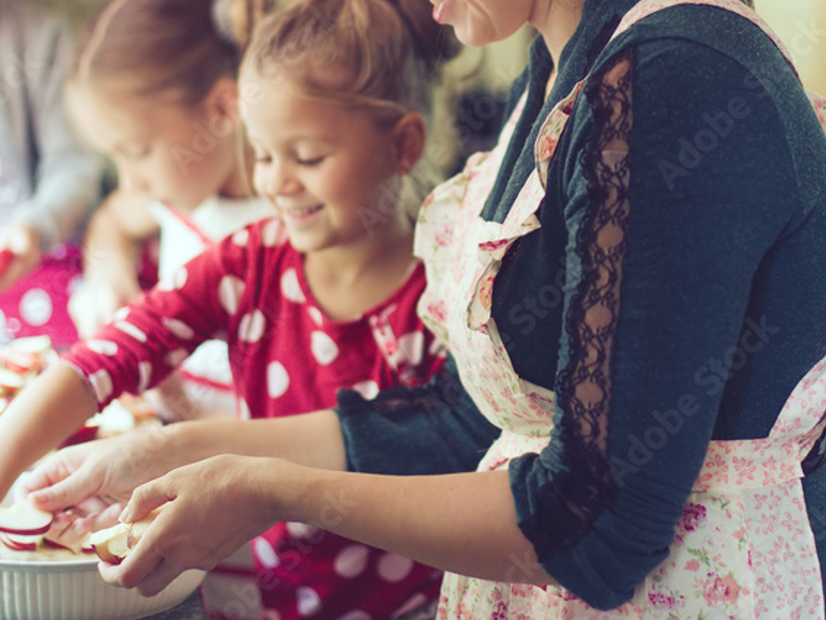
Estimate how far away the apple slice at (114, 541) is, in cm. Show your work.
Edge pixels: (87, 541), (135, 541)
Real size ≈ 3.2 cm
Size in pixels = 135 - 87 = 48 px
Focal length ≈ 1360 px
Distance = focal length * real size / size in pixels = 1360 * 3.2 / 48 = 90.7 cm
